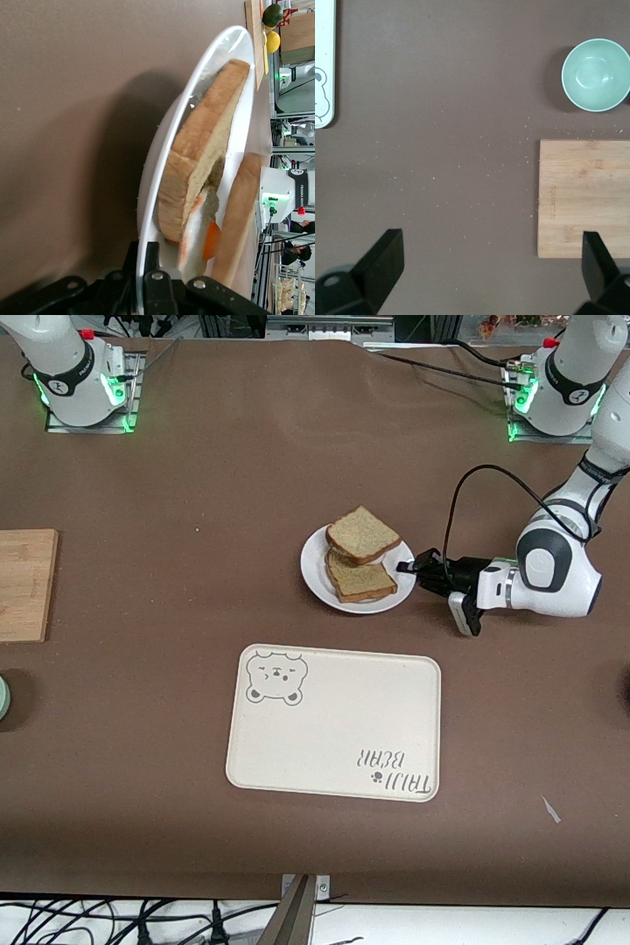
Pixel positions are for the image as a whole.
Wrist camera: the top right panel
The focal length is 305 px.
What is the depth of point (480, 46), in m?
0.54
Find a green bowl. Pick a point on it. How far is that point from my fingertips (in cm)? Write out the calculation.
Where the fingertips would meet: pixel (495, 238), depth ~ 16.4 cm
Green bowl: pixel (598, 74), depth ~ 53.7 cm
Forward = object depth - fingertip depth = 53.7 - 16.4 = 37.3 cm
Right of the fingertips ~ 15.6 cm
Down from the fingertips ~ -15.3 cm
Total distance = sqrt(forward**2 + right**2 + down**2) = sqrt(37.3**2 + 15.6**2 + (-15.3)**2) = 43.2 cm
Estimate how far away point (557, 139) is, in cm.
57.1
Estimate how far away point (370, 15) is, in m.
0.54
